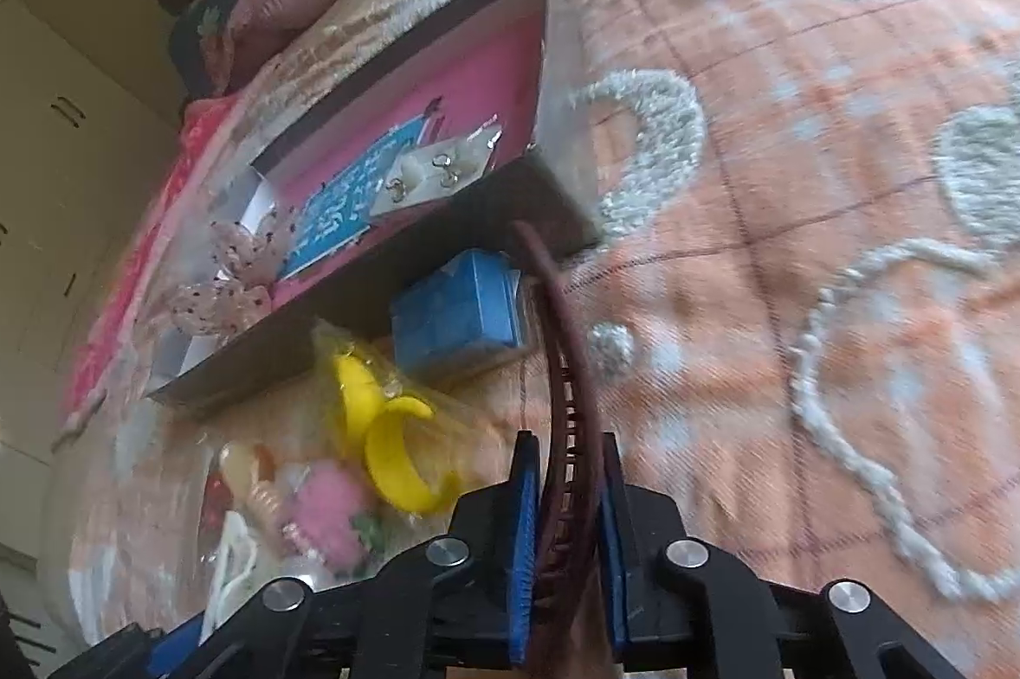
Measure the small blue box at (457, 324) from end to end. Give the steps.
True size ≈ 3.5 cm
Edge pixels: (452, 260), (461, 374)
Size in the image = √((461 - 452)² + (374 - 260)²) = 114 px
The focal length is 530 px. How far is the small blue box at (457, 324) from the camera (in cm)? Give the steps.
Distance from the camera = focal length × true size / size in the image = 530 × 3.5 / 114 = 16.3 cm
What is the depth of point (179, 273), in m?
0.49
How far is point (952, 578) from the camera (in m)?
0.08
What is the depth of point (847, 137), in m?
0.13
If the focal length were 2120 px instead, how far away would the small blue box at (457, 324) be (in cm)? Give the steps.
Distance from the camera = focal length × true size / size in the image = 2120 × 3.5 / 114 = 65.1 cm
